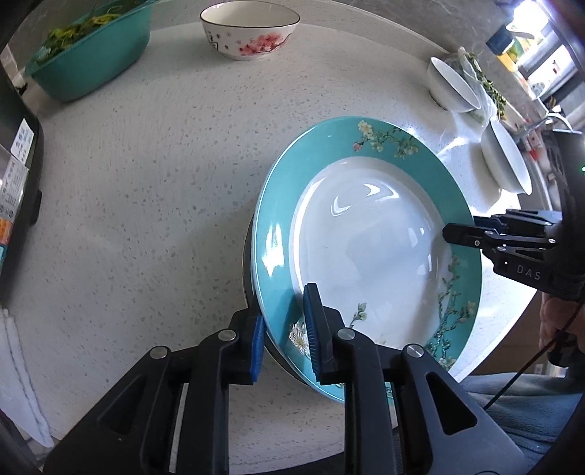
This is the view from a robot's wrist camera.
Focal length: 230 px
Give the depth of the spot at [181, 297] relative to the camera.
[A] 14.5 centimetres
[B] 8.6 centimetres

A

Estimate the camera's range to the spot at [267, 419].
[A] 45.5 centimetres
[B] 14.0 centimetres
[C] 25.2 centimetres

B

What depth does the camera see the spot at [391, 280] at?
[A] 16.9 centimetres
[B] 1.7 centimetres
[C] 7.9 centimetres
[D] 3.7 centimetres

A

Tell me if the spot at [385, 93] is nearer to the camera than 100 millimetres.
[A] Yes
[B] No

B

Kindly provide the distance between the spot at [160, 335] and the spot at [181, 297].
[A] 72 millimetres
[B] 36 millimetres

B

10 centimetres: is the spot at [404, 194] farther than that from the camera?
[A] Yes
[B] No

A

